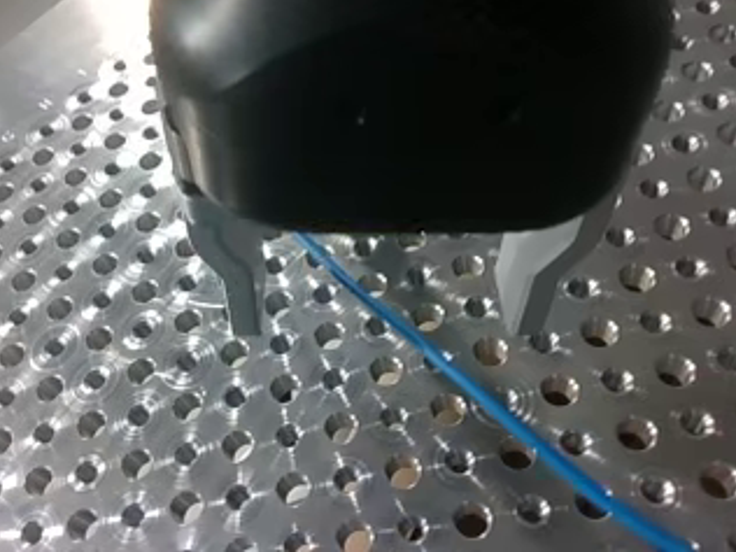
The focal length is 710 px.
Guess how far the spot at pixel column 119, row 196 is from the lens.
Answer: ~0.242 m
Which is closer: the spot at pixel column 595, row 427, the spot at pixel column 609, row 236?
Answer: the spot at pixel column 595, row 427
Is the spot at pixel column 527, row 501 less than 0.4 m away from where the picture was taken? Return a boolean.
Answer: true
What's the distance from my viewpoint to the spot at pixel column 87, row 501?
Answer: ~0.183 m
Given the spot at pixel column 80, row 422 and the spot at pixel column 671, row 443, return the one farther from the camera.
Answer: the spot at pixel column 80, row 422
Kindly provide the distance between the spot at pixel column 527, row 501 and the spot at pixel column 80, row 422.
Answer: ~0.123 m
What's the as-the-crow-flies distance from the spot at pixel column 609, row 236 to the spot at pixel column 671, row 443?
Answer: ~0.061 m
